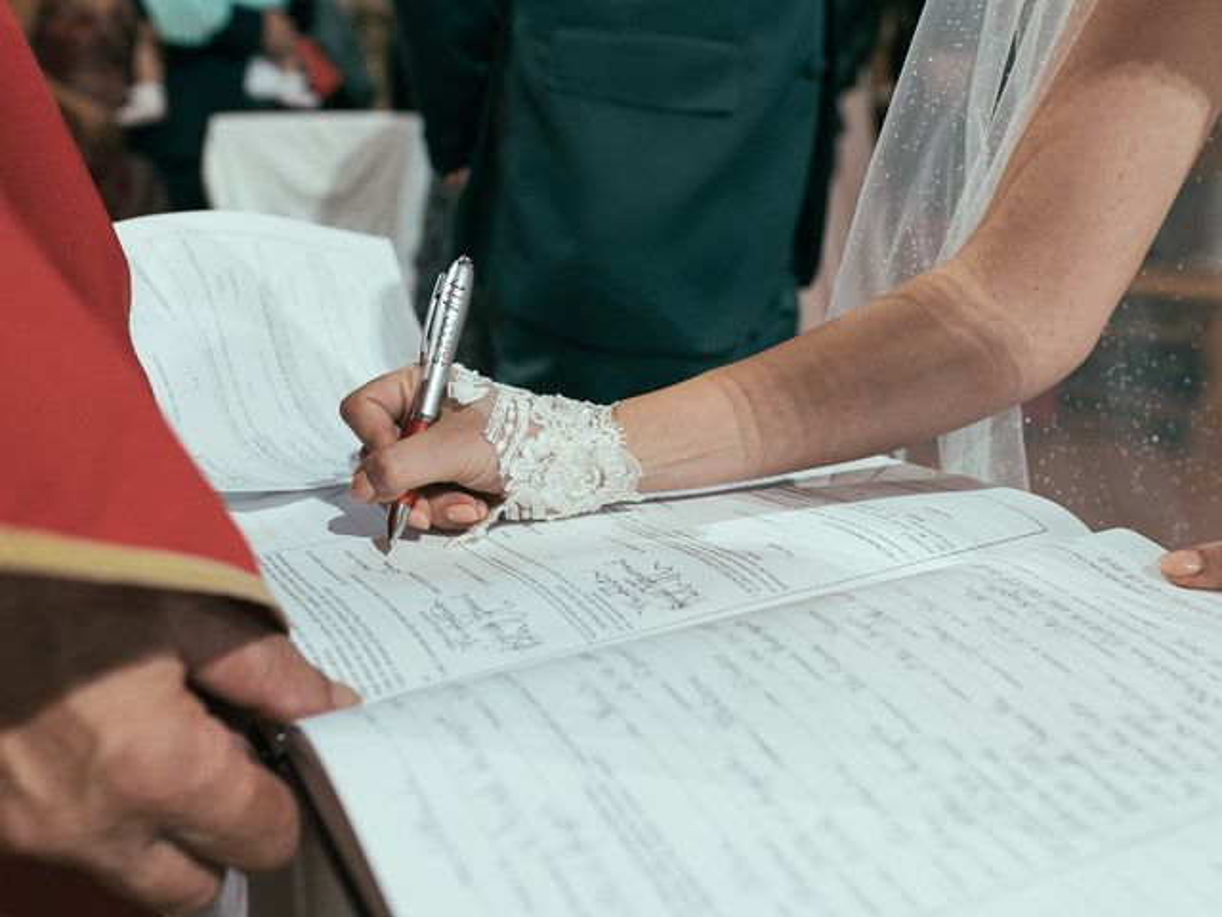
est. distance the white lace glove seen at [548, 451] to the pen clip seen at [430, 321]	7.8 cm.
nearer of the white lace glove and the spot at pixel [2, 279]	The spot at pixel [2, 279].
camera-nearest of the spot at pixel [161, 554] and the spot at pixel [898, 362]	The spot at pixel [161, 554].
the pen clip/the spot at pixel [1148, 484] farther from lens	The spot at pixel [1148, 484].
Distance (the spot at pixel [898, 362], the silver pen seen at [432, 371])	22.1 cm.
range the spot at pixel [161, 554] to the spot at pixel [2, 279]	9.8 cm.
